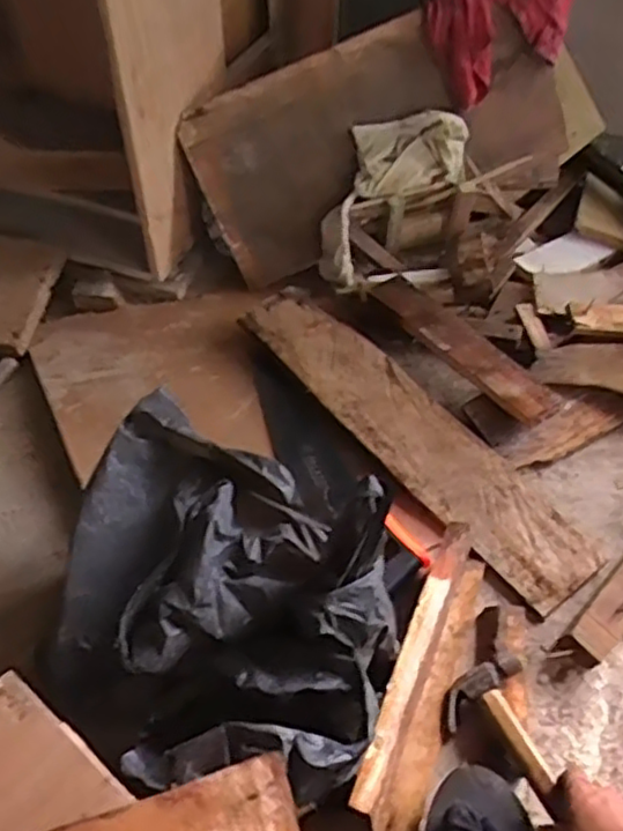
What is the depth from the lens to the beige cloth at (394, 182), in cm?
114.8
